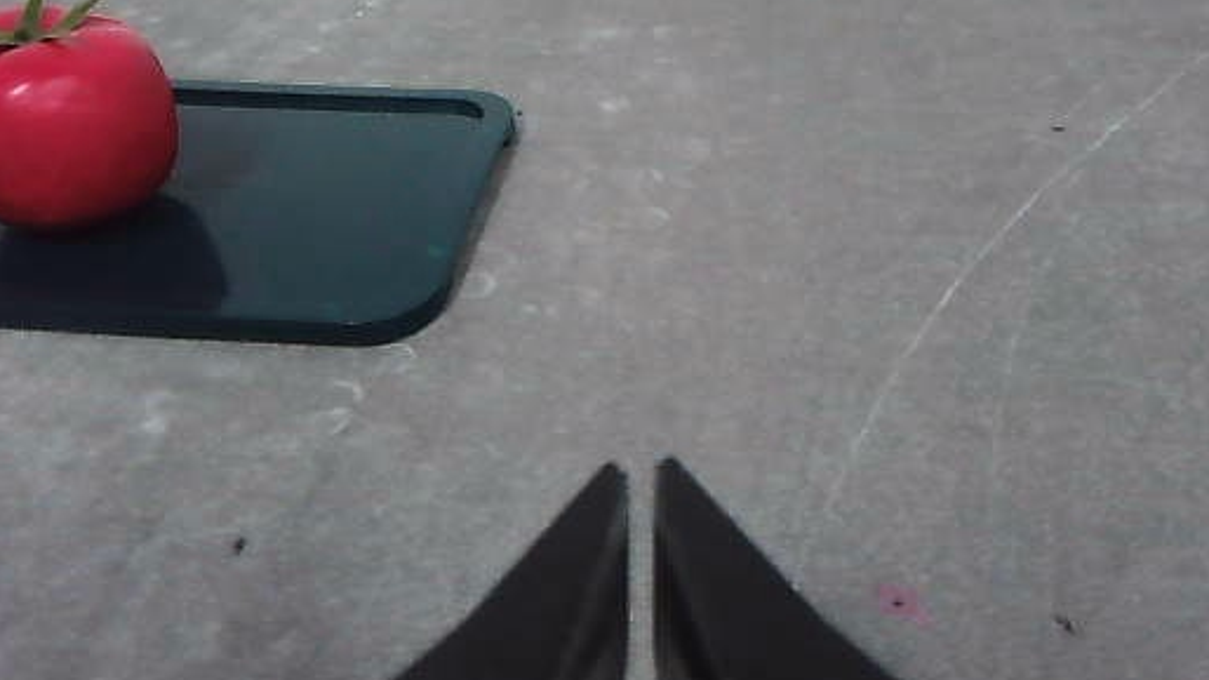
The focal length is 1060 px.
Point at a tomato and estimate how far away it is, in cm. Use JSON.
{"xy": [43, 109], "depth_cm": 33.4}
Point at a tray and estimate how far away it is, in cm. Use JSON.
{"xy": [311, 220], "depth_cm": 37.7}
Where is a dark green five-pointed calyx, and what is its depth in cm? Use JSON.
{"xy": [29, 31], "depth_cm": 35.6}
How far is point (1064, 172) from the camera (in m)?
0.41
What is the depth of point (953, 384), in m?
0.31
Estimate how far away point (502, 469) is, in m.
0.28
